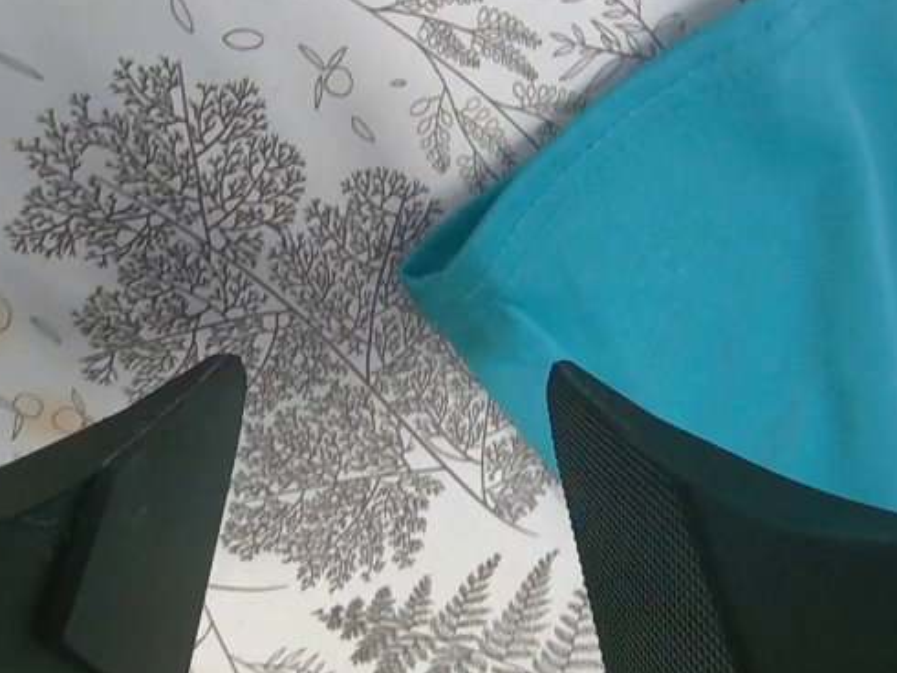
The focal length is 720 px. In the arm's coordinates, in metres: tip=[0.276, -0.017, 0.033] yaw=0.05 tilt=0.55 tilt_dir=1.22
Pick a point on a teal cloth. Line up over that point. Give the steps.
Teal cloth: at (753, 238)
Going straight down, the gripper lands at: (369, 334)
Offset right in the image ≈ 0.096 m
Offset up in the image ≈ 0.019 m
Image right, in the arm's axes = (cos(yaw), sin(yaw)) = (cos(0.05), sin(0.05)) = (0.999, 0.050)
Image up, in the arm's axes = (-sin(yaw), cos(yaw)) = (-0.050, 0.999)
Move = offset right × image right + offset up × image up = 0.096 × (0.999, 0.050) + 0.019 × (-0.050, 0.999) = (0.095, 0.024) m
Goal = tip + move = (0.276, -0.017) + (0.095, 0.024) = (0.371, 0.007) m
Length of the move = √(0.095² + 0.024²) = 0.098 m
Lined up before moving (within 0.02 m)? 0.098 ≥ 0.02, so no
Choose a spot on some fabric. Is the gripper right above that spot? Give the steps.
Fabric: at (376, 19)
Going straight down, the gripper lands at: (369, 334)
Offset right in the image ≈ 0.001 m
Offset up in the image ≈ 0.069 m
Image right, in the arm's axes = (cos(yaw), sin(yaw)) = (cos(0.05), sin(0.05)) = (0.999, 0.050)
Image up, in the arm's axes = (-sin(yaw), cos(yaw)) = (-0.050, 0.999)
Move = offset right × image right + offset up × image up = 0.001 × (0.999, 0.050) + 0.069 × (-0.050, 0.999) = (-0.002, 0.069) m
Goal = tip + move = (0.276, -0.017) + (-0.002, 0.069) = (0.274, 0.052) m
Length of the move = √((-0.002)² + 0.069²) = 0.069 m
Lined up (within 0.02 m)? 0.069 ≥ 0.02, so no
